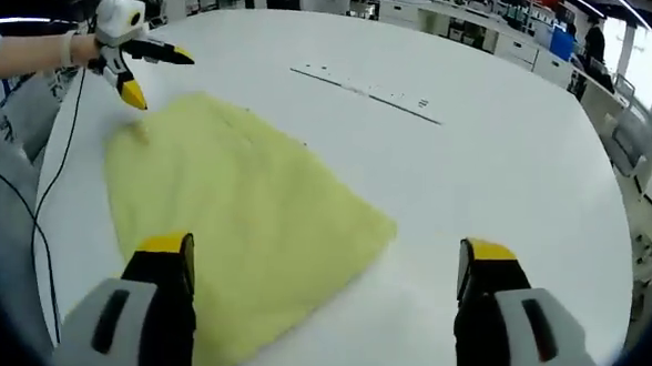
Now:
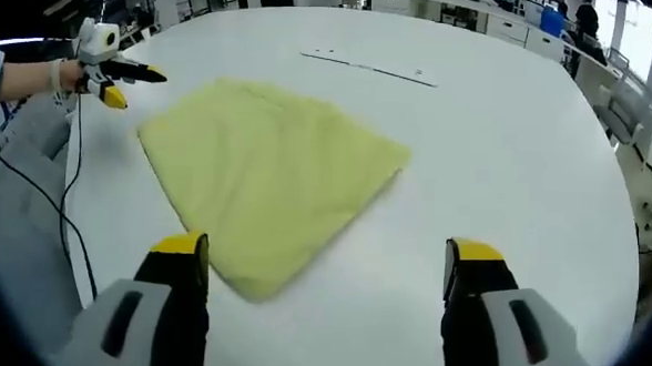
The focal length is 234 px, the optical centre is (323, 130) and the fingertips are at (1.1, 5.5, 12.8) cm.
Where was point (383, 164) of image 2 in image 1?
[363, 238]
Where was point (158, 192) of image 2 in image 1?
[107, 220]
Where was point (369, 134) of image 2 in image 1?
[350, 197]
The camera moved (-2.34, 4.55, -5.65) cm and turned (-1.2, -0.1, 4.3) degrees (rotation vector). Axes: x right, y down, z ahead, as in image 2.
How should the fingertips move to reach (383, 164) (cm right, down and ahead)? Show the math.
Same point in image 1: (363, 238)
Lens distortion: too large to triangulate
Estimated depth ≈ 21.9 cm
Right of the camera ≈ 5.8 cm
Down from the camera ≈ 3.3 cm
Offset = (right, down, depth) - fingertips = (5.8, 3.3, 21.9) - (1.1, 5.5, 12.8) = (4.7, -2.2, 9.1) cm
Between the fingers? no
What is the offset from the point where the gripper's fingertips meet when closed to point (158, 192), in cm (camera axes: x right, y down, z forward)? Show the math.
Same point in image 1: (107, 220)
Lens distortion: too large to triangulate
Estimated depth ≈ 21.0 cm
Right of the camera ≈ -18.7 cm
Down from the camera ≈ 7.0 cm
Offset = (right, down, depth) - fingertips = (-18.7, 7.0, 21.0) - (1.1, 5.5, 12.8) = (-19.8, 1.5, 8.2) cm
Between the fingers? no
